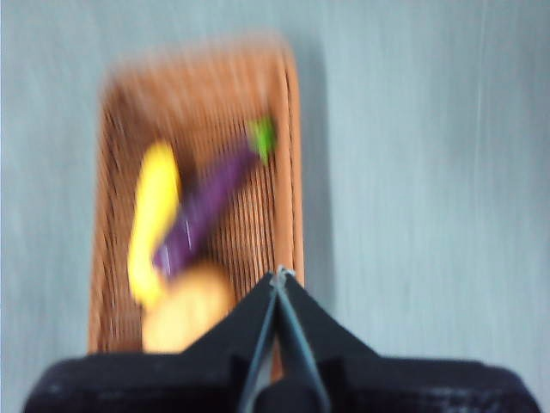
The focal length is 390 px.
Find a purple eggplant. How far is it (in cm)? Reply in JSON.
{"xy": [201, 208], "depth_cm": 32.4}
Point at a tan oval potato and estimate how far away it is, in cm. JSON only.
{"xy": [199, 298], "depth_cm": 31.3}
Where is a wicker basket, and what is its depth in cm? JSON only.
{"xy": [192, 101], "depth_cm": 38.5}
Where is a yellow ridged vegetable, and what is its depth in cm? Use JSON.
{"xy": [157, 187], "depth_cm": 35.2}
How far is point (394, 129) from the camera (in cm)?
37.2
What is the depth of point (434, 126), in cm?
36.5
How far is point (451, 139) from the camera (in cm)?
36.0
